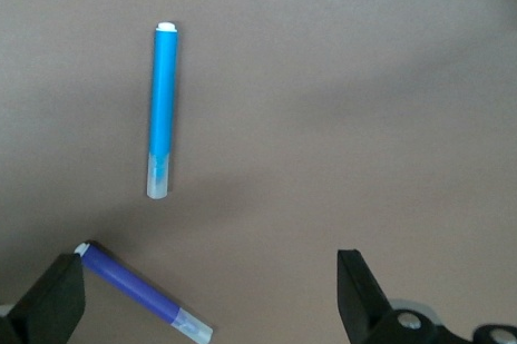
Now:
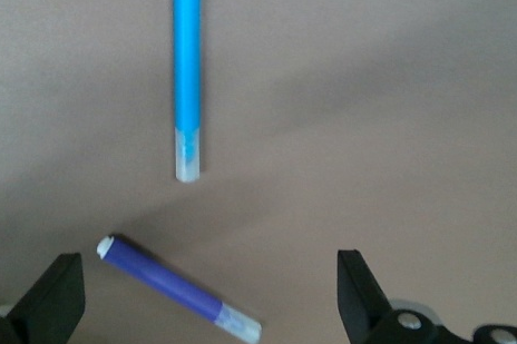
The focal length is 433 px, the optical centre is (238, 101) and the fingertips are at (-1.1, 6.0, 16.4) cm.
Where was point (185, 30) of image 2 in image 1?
[162, 72]
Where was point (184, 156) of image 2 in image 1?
[154, 176]
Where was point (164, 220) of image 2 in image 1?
[133, 230]
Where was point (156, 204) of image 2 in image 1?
[128, 215]
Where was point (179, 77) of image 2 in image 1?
[155, 110]
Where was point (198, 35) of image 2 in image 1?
[173, 76]
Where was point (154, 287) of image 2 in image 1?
[121, 290]
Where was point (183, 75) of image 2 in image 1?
[158, 109]
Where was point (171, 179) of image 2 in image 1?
[142, 195]
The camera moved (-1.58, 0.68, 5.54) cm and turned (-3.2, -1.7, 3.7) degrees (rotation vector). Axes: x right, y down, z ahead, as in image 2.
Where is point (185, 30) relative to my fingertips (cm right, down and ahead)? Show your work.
Match in image 1: (162, 72)
Lens distortion: small
Without the rotation = (162, 72) rotated by (3.2, 1.7, -3.7) degrees = (172, 52)
Parallax in y = 52 − 30 = 22 px
Pixels from centre = 52 − 101 = -49 px
Depth = (focal length × move down − pixels from centre × move ahead) ÷ parallax = (433 × 0.68 − (-49) × 5.54) ÷ 22 = (294.44 − (-271.46)) ÷ 22 = 565.9 ÷ 22 = 25.7 cm
Right of the camera = (x − centre x) × depth ÷ focal length = (185 − 238) × 25.7 ÷ 433 = -3.1 cm
Down from the camera = (y − centre y) × depth ÷ focal length = (30 − 101) × 25.7 ÷ 433 = -4.2 cm
Offset = (right, down, depth) − fingertips = (-3.1, -4.2, 25.7) − (-1.1, 6.0, 16.4) = (-2.0, -10.2, 9.3) cm
Between the fingers? no
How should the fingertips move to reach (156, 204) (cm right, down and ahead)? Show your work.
Match in image 1: (128, 215)
Lens distortion: small
Without the rotation = (128, 215) rotated by (3.2, 1.7, -3.7) degrees = (150, 195)
Parallax in y = 195 − 204 = -9 px, too small to triangulate
Estimated depth ≈ 29.3 cm
Right of the camera = (x − centre x) × depth ÷ focal length = (156 − 238) × 29.3 ÷ 433 = -5.5 cm
Down from the camera = (y − centre y) × depth ÷ focal length = (204 − 101) × 29.3 ÷ 433 = 7.0 cm
Offset = (right, down, depth) − fingertips = (-5.5, 7.0, 29.3) − (-1.1, 6.0, 16.4) = (-4.4, 1.0, 12.9) cm
Between the fingers? no
